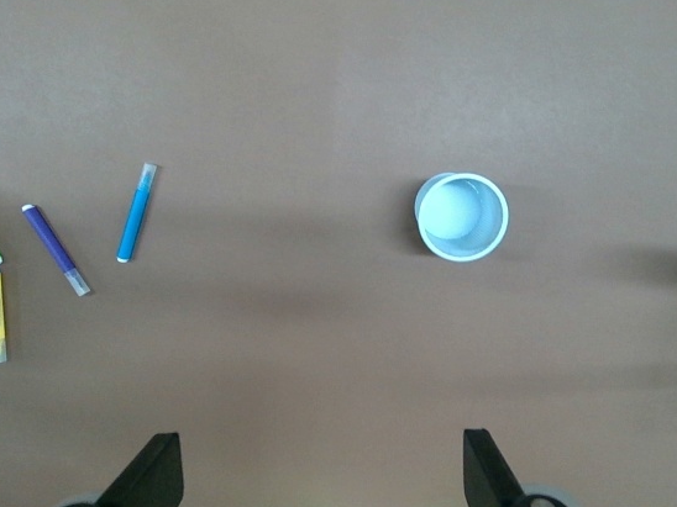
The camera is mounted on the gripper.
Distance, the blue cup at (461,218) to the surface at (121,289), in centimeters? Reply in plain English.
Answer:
Best guess: 44.6 cm.
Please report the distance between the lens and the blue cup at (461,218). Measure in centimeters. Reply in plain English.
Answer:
Its depth is about 56.6 cm.
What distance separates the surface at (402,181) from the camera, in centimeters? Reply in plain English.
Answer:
57.3 cm, roughly.
